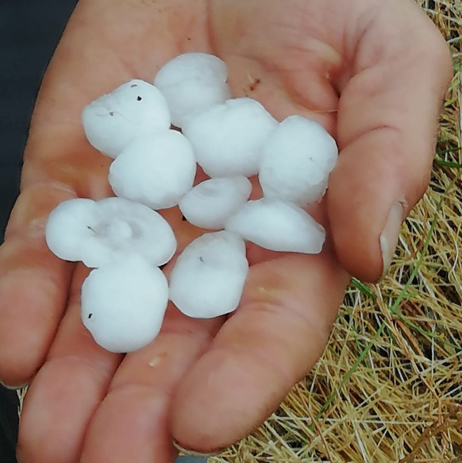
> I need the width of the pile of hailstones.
6.5 centimeters wide.
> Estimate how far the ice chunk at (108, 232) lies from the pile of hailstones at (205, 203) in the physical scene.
2.4 centimeters or so.
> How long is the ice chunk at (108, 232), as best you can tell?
Looks like 3.0 centimeters.
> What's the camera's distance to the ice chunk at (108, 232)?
Approximately 24.8 centimeters.
